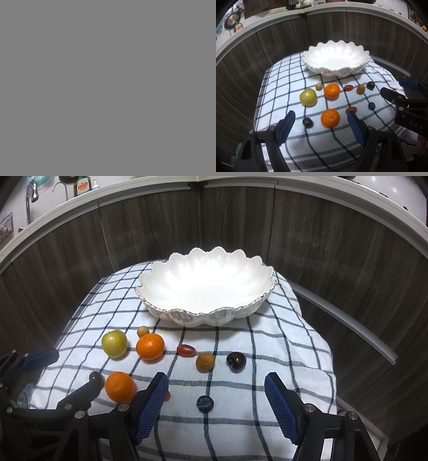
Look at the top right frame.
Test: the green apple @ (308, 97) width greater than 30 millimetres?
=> Yes.
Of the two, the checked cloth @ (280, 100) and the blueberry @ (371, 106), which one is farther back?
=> The checked cloth.
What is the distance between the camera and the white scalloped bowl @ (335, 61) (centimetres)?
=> 35.3 centimetres.
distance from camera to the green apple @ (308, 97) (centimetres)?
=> 20.6 centimetres.
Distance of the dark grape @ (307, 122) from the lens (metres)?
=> 0.178 metres.
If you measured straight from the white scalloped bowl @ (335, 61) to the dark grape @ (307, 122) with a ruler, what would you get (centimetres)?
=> 28.8 centimetres.
